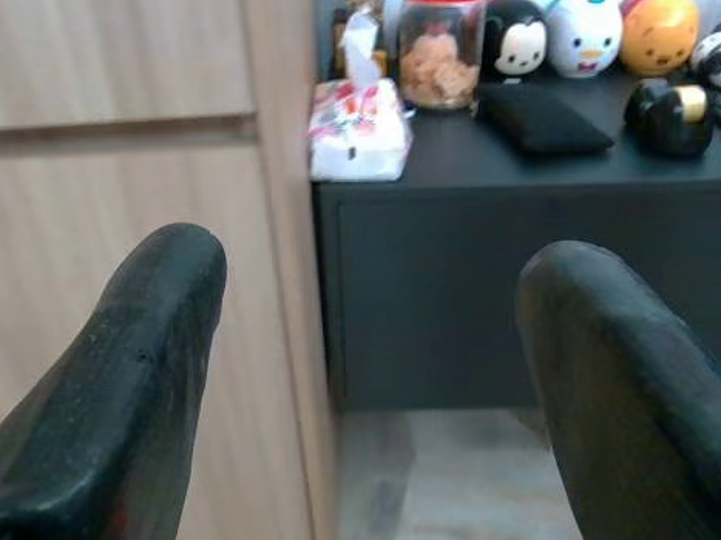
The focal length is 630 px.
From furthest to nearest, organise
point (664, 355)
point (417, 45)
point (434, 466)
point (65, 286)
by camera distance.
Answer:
point (434, 466)
point (417, 45)
point (65, 286)
point (664, 355)

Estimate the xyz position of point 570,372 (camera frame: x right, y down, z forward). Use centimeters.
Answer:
(2.8, 1.4, 8.8)

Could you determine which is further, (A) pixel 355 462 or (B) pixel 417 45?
(A) pixel 355 462

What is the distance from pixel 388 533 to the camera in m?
0.910

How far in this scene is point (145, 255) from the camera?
91 mm

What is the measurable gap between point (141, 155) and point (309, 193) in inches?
8.72

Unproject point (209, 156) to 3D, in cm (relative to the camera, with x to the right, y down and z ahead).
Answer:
(-10.8, -8.1, 43.5)

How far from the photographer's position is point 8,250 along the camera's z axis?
0.480 meters

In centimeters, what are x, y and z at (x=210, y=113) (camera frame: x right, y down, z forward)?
(-10.3, -10.7, 41.7)

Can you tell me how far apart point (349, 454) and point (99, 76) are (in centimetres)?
76.1

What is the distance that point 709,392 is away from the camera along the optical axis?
66 millimetres

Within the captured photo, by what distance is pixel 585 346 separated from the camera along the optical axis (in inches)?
3.25

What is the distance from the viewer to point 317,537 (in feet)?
2.344

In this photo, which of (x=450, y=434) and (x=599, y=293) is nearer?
(x=599, y=293)

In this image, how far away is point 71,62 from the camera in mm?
393

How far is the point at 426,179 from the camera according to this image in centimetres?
64.6

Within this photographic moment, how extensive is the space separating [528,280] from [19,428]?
77 millimetres

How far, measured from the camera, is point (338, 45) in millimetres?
877

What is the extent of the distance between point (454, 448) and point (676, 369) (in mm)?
1004

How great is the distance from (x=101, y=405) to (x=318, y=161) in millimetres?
583

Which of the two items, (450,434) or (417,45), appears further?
(450,434)

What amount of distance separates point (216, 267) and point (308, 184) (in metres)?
0.521

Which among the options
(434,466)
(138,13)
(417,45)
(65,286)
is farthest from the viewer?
(434,466)
